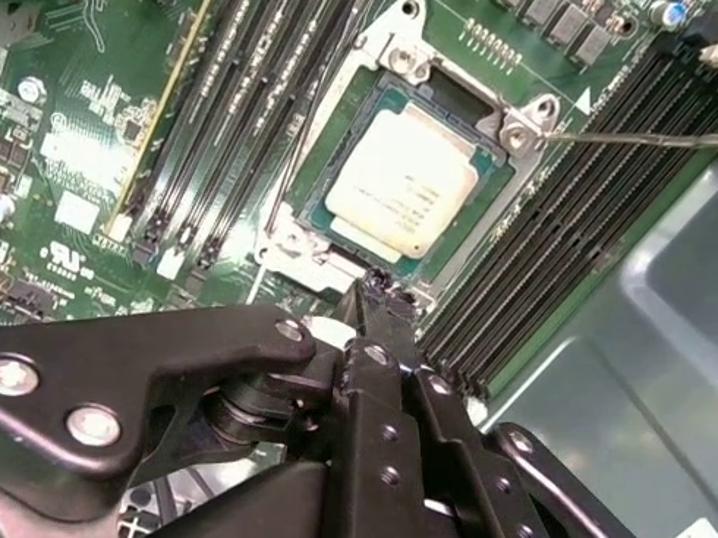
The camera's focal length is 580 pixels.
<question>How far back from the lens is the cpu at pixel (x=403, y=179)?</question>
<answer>About 7.8 in.</answer>
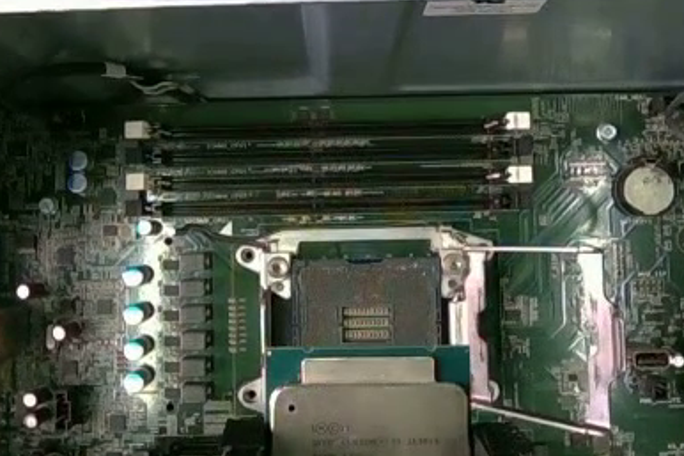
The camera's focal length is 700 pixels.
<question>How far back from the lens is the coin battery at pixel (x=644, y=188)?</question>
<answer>About 10.9 in.</answer>
